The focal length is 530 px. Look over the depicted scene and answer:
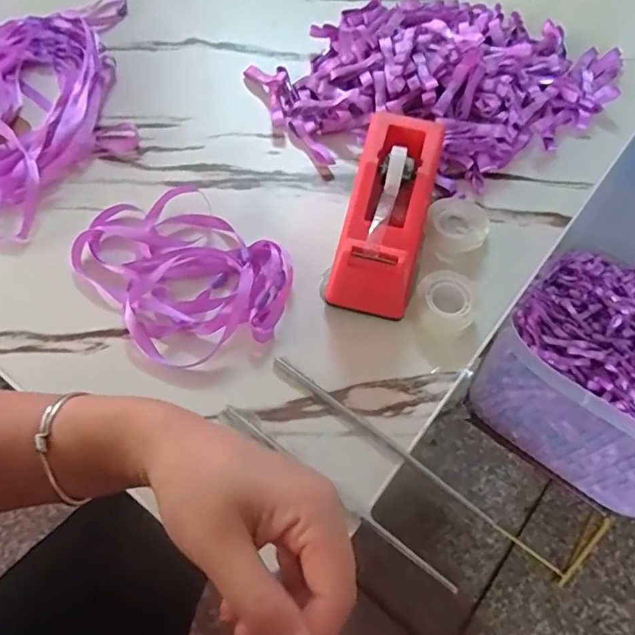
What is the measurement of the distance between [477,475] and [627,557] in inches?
12.57

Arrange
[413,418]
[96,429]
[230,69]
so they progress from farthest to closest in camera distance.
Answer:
[230,69] → [413,418] → [96,429]

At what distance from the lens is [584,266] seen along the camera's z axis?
2.952ft

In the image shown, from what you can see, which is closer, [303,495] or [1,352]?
[303,495]

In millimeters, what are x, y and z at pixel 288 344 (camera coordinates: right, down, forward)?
(-21, 20, 391)

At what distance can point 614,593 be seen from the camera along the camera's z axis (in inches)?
38.74

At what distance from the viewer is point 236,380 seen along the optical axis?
14.92 inches

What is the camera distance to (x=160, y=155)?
19.04 inches

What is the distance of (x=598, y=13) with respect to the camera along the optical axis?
0.621m

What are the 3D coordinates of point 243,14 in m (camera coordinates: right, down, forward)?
(-0.084, -0.344, 0.610)

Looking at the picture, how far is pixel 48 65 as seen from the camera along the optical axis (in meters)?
0.539

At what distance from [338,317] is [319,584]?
23.2 centimetres

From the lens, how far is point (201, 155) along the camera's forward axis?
0.486 meters

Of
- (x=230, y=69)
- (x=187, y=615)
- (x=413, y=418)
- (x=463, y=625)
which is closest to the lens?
(x=413, y=418)

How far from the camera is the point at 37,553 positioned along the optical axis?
497mm

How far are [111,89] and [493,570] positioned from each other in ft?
3.294

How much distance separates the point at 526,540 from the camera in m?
1.020

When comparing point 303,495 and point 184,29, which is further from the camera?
point 184,29

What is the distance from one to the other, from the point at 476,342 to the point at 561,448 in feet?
1.414

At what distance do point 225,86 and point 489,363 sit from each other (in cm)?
50.8

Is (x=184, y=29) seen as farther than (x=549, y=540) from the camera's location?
No

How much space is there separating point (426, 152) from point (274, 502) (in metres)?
0.293

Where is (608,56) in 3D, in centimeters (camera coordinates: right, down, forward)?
(30.6, -27.4, 55.7)
